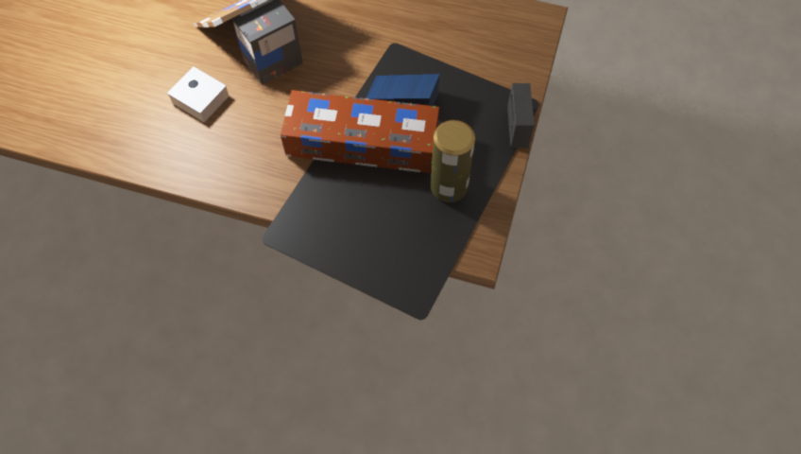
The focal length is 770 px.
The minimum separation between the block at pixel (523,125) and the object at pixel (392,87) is 4.2 inches.
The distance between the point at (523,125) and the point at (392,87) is 8.4 inches.
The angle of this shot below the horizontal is 63°.
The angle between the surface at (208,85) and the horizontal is 0°.
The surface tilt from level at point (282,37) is 90°.
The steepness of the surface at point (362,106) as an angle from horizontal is 0°.
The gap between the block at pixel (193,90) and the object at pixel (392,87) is 8.3 inches.
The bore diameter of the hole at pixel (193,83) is 0.6 inches.
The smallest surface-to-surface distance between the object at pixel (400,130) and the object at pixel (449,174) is 0.3 inches.
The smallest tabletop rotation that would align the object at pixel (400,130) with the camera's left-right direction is 8°.
